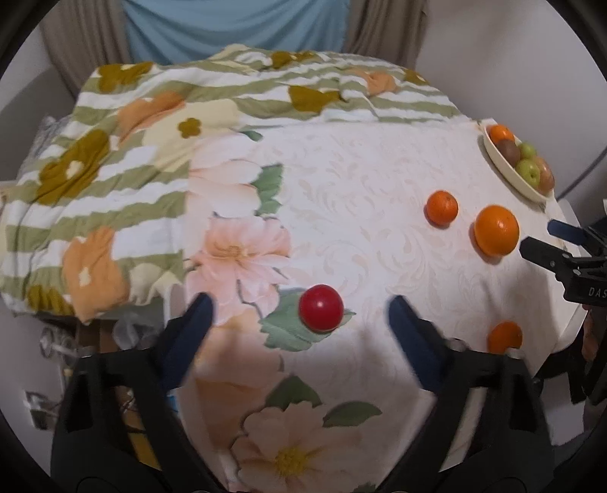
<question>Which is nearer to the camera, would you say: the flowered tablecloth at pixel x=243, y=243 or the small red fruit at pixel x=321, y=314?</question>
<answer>the small red fruit</answer>
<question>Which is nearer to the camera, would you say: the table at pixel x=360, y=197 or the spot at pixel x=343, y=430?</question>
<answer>the spot at pixel x=343, y=430</answer>
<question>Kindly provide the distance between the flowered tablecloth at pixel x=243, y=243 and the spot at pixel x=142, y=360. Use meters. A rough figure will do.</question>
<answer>0.14 m</answer>
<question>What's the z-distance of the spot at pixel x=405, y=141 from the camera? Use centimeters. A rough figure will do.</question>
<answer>29 cm</answer>
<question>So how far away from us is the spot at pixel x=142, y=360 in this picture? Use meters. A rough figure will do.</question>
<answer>0.06 m</answer>
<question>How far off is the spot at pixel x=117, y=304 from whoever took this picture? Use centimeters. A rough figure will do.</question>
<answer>36 cm</answer>
